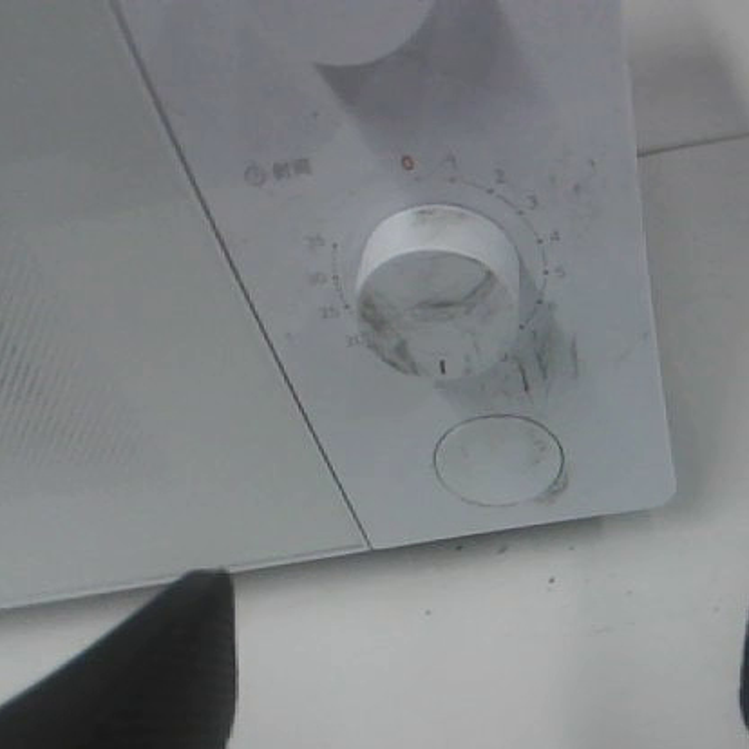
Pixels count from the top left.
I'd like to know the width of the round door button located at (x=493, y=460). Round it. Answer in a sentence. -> The width across the round door button located at (x=493, y=460) works out to 4 centimetres.
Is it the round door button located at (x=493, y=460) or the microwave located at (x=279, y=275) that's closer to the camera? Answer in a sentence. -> The nearer to the camera, of the round door button located at (x=493, y=460) and the microwave located at (x=279, y=275), is the microwave.
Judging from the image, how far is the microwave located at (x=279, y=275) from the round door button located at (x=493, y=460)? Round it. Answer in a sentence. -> The vector from the microwave located at (x=279, y=275) to the round door button located at (x=493, y=460) has a length of 8 centimetres.
